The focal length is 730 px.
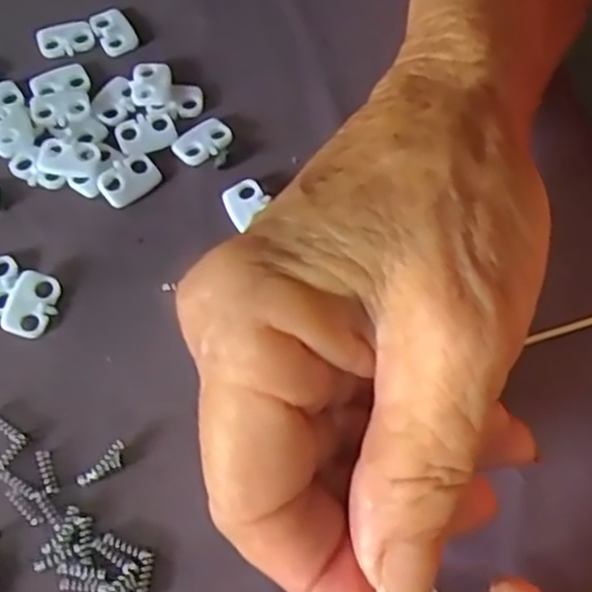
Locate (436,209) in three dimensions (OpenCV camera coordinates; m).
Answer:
(0.026, -0.016, 0.135)

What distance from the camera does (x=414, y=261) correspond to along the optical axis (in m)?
0.13

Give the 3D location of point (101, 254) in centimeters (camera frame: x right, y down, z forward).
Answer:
(-5.8, -1.2, 21.9)

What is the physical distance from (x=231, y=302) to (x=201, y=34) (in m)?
0.16

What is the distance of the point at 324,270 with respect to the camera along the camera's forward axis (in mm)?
134

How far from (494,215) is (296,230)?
0.04m

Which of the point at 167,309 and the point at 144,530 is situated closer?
the point at 144,530

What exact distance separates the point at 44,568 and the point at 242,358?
0.301 ft

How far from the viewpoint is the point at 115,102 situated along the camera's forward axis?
0.24 meters

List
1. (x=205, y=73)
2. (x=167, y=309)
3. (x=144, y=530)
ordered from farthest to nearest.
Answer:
(x=205, y=73) > (x=167, y=309) > (x=144, y=530)

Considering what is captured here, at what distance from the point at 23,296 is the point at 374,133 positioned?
116 millimetres

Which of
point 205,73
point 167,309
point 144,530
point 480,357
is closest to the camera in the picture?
point 480,357

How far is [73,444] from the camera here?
197 millimetres

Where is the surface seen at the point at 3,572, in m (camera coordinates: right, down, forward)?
(-0.072, 0.068, 0.185)

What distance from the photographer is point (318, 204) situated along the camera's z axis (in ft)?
0.46

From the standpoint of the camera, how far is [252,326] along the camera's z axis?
0.13m

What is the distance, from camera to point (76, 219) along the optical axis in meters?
0.23

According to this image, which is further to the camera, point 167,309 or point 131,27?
point 131,27

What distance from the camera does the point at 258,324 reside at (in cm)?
13.2

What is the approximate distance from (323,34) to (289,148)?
2.10 inches

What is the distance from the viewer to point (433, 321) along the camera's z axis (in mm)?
129

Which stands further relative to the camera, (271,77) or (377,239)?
(271,77)

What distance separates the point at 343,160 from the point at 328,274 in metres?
0.03
